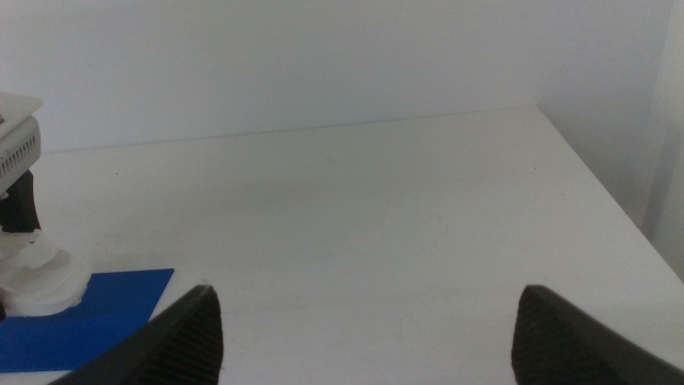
[request] What's the camera depth reading for the shoe located at <44, 283>? Report lengths in cm. Answer in JSON.
[reply] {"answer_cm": 34.2}
[request] What's the distance to point <262, 369> from the camera position? Report lengths in cm. Answer in JSON.
[reply] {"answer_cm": 31.3}
[request] How far is point <517, 149> from where the picture was taken? Report lengths in cm. Answer in JSON.
[reply] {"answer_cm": 54.1}
[request] Need to know the nearer one: point <384, 287> or point <93, 262>. Answer in JSON.
[reply] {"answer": "point <384, 287>"}
[request] Is point <57, 96> or point <370, 303> the nearer one? Answer in JSON.
[reply] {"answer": "point <370, 303>"}
[request] Not the pixel distance, the real one: how far is the shoe located at <44, 283> from point <517, 149>? Report lengths in cm. Answer in JSON.
[reply] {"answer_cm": 46.9}
[request] Say whether point <623, 222> is located less than 80 cm from the camera that shot this. Answer in JSON.
[reply] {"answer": true}
